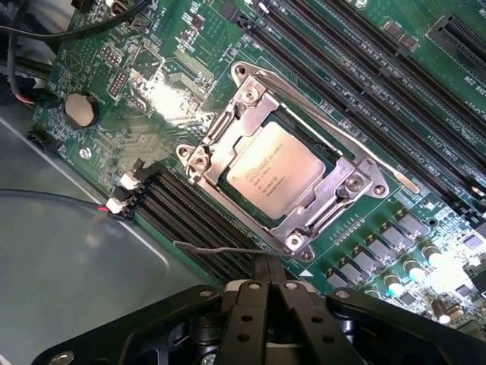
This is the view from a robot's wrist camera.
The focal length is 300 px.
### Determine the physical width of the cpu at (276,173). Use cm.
Around 4 centimetres

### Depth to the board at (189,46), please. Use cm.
Around 16 centimetres

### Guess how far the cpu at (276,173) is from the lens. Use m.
Around 0.16 metres

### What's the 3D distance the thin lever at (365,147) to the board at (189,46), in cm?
Around 11 centimetres

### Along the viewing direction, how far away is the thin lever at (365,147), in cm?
Around 15 centimetres

